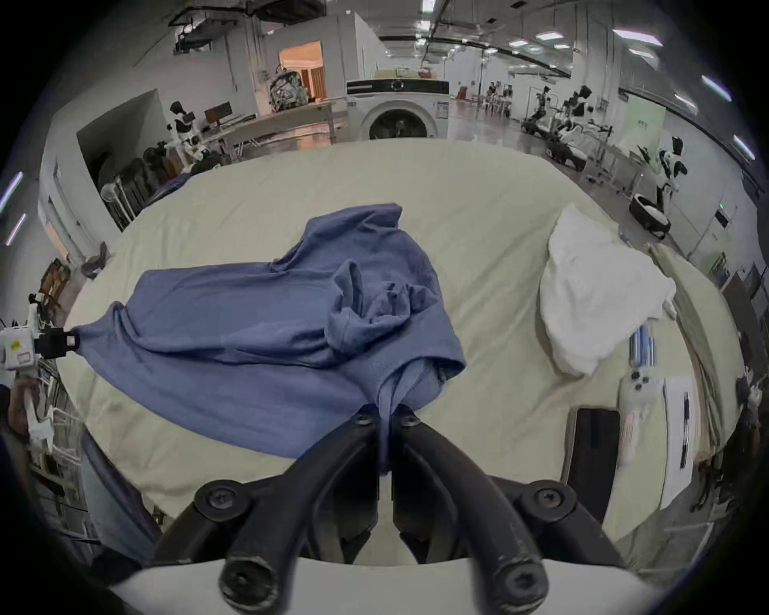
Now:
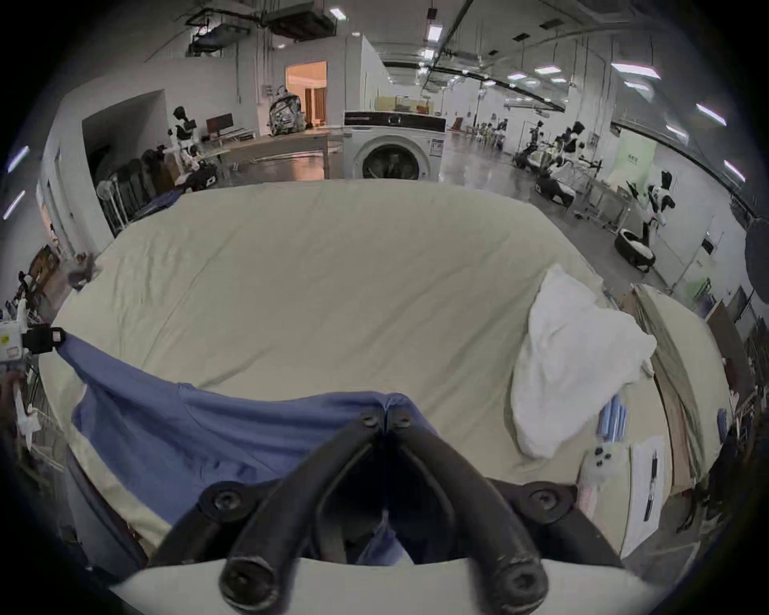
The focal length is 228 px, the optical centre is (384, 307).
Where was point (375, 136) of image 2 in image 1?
[379, 102]
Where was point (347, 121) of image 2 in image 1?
[350, 91]
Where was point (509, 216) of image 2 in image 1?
[520, 165]
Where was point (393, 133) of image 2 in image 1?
[397, 98]
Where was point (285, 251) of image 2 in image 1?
[300, 200]
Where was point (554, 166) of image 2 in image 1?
[564, 130]
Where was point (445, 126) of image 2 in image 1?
[450, 93]
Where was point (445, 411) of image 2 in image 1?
[475, 326]
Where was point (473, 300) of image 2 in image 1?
[491, 228]
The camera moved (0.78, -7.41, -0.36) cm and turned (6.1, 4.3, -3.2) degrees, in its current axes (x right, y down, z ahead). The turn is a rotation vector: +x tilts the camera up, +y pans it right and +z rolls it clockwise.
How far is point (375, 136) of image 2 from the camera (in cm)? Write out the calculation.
Same point in image 1: (379, 102)
Lens distortion: too large to triangulate
Estimated depth: about 105.6 cm
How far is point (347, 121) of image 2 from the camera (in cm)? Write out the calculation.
Same point in image 1: (350, 91)
Lens distortion: too large to triangulate
Estimated depth: about 99.9 cm
